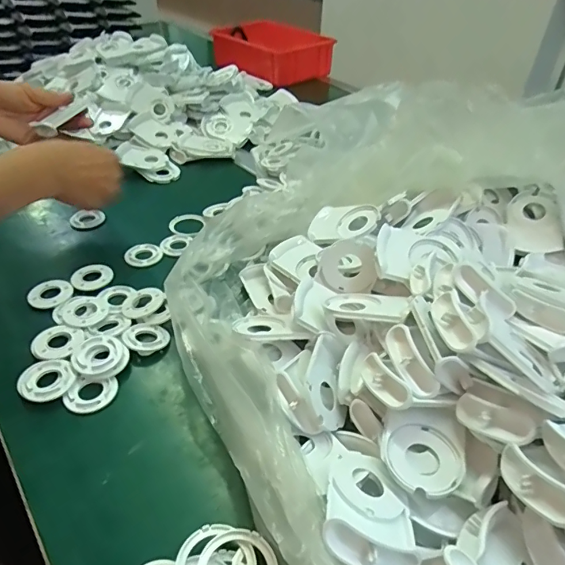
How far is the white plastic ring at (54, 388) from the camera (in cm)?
39.7
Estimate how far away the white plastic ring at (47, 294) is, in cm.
48.8
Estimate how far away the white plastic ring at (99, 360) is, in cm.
41.4
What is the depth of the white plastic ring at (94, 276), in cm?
51.6
